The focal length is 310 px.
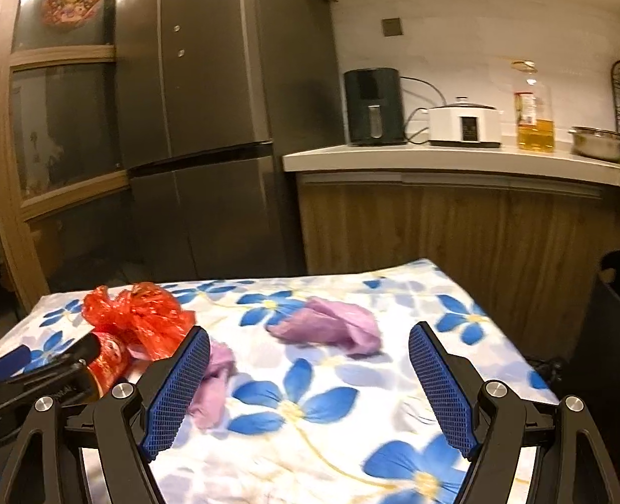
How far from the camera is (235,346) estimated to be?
29.9 centimetres

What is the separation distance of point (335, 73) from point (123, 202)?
1101 mm

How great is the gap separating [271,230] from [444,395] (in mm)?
803

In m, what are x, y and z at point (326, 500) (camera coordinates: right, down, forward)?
(0.010, 0.153, 0.141)

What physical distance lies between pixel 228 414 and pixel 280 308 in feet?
0.557

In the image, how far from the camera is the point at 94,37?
0.837m

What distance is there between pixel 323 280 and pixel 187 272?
79.5 centimetres

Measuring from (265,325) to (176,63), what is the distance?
0.888 meters

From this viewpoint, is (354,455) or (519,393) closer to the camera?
(354,455)

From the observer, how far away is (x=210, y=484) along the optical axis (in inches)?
5.97

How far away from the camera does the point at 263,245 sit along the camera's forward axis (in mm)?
883

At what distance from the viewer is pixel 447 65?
1004 millimetres

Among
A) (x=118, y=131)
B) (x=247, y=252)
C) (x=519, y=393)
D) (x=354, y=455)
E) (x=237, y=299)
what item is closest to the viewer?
(x=354, y=455)

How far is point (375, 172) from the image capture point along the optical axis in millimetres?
790

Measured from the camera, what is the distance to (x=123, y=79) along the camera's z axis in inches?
35.62

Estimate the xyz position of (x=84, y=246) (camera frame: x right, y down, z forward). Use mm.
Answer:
(-934, -21, 1011)

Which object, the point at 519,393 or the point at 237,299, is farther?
the point at 237,299

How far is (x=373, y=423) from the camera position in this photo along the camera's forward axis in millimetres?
196

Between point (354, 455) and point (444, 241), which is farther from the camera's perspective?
point (444, 241)

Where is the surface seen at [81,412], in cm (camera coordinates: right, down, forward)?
(-7.0, 4.9, 6.4)

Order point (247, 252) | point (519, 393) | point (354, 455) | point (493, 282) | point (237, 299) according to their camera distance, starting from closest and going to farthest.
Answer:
1. point (354, 455)
2. point (519, 393)
3. point (237, 299)
4. point (493, 282)
5. point (247, 252)

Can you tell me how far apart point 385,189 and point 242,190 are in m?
0.399

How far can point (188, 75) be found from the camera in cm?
76.6
